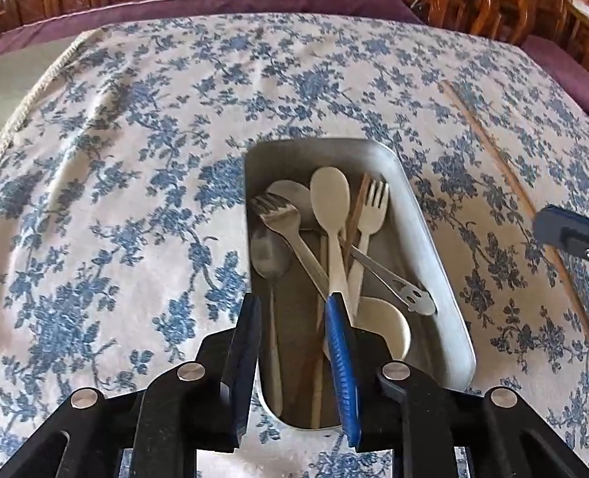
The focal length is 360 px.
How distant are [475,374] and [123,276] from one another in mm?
274

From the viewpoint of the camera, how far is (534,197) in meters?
0.336

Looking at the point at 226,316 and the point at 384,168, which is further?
the point at 384,168

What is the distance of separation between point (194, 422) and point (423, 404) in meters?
0.052

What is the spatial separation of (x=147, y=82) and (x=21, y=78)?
0.946 feet

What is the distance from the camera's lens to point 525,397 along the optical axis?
210mm

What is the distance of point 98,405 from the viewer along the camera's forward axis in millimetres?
68

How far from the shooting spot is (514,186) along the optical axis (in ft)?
1.125

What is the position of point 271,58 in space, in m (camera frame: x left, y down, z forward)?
(0.033, -0.258, 0.462)

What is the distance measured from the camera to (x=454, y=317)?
7.75 inches

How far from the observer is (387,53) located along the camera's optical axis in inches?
19.91

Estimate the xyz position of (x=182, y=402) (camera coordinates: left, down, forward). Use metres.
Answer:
(0.026, 0.038, 0.073)

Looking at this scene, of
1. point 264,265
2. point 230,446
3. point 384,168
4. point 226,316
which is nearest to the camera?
point 230,446

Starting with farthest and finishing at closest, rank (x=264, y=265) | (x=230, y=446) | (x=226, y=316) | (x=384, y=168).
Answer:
1. (x=384, y=168)
2. (x=264, y=265)
3. (x=226, y=316)
4. (x=230, y=446)

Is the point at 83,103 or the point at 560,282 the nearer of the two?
the point at 560,282

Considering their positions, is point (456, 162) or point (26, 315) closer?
point (26, 315)

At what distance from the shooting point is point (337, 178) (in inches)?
11.59

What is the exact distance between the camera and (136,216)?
0.939ft

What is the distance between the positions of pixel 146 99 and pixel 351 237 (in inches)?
12.22

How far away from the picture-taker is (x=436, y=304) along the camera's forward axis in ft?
0.724

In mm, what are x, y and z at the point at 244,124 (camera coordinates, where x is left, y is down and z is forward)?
(54, -123, 367)

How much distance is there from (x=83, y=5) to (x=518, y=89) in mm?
1425

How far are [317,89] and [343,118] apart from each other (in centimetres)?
6.5
